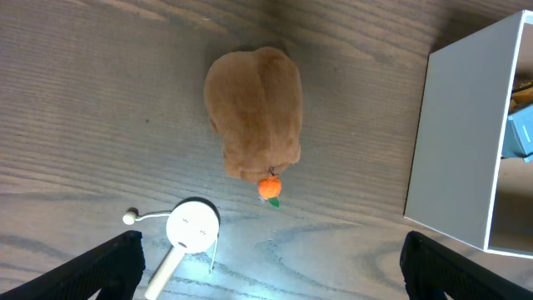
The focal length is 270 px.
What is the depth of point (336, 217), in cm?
29.4
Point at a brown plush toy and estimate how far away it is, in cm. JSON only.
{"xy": [252, 88], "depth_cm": 19.7}
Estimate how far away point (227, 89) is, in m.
0.203
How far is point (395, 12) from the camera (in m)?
0.299
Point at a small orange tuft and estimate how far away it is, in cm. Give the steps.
Pixel: (269, 183)
Opposite edges: (259, 190), (281, 184)
Apparent size = sqrt((281 - 259)^2 + (190 - 184)^2) = 23 px
Physical size: about 2.0 cm
Distance from the camera = focal length * physical size / apparent size = 270 * 2.0 / 23 = 23.5 cm
